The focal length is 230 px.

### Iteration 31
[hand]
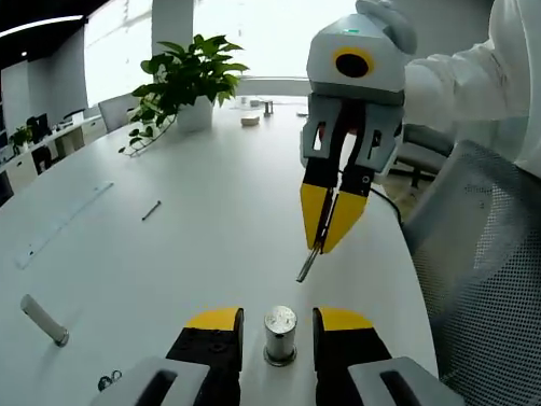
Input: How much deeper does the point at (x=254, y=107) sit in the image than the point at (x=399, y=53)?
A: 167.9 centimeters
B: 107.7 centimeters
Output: B
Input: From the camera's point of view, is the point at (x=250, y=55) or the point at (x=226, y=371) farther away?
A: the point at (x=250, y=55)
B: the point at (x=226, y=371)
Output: A
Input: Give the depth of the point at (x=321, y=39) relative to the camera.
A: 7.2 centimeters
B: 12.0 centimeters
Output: B

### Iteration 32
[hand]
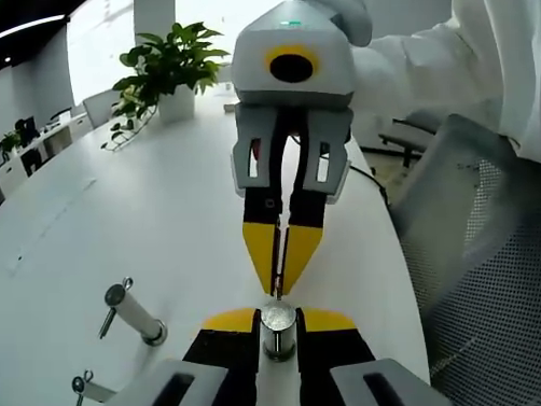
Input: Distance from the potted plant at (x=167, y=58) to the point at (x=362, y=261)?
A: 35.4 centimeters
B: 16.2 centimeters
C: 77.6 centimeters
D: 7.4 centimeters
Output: C
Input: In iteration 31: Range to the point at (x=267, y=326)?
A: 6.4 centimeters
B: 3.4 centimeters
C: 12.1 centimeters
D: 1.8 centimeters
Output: C
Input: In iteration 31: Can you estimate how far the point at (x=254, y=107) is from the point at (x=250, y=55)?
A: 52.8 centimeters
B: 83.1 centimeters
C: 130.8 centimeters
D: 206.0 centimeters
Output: C
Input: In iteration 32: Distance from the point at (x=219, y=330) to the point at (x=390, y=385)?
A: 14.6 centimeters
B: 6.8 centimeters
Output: B
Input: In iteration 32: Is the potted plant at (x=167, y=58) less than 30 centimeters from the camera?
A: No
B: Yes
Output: A
